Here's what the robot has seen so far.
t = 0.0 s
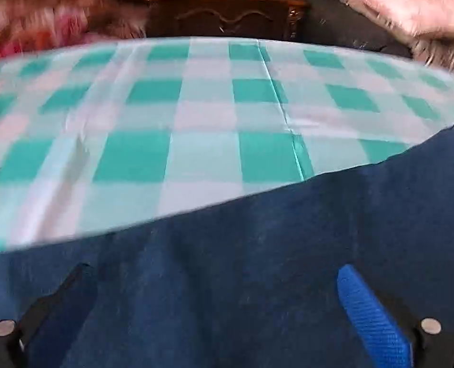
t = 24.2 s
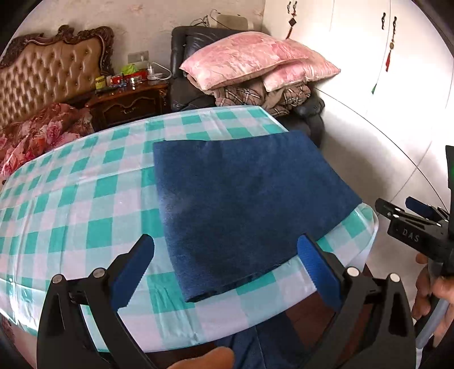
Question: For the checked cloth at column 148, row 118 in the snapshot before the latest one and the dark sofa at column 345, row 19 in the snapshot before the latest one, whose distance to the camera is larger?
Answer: the dark sofa

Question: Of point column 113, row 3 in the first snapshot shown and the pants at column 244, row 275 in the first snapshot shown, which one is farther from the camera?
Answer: point column 113, row 3 in the first snapshot shown

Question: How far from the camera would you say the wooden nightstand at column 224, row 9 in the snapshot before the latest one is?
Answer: 87.7 cm

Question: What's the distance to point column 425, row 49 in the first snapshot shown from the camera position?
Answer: 58.9 cm

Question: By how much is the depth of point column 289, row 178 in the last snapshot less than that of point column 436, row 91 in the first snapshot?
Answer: 5.7 cm

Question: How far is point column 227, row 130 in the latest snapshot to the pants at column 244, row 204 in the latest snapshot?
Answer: 25.9 cm

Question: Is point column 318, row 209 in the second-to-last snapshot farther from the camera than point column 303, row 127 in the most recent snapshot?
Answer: no

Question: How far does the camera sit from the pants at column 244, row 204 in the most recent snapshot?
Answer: 26.6 cm

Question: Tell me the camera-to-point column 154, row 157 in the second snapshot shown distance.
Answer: 31.5 cm

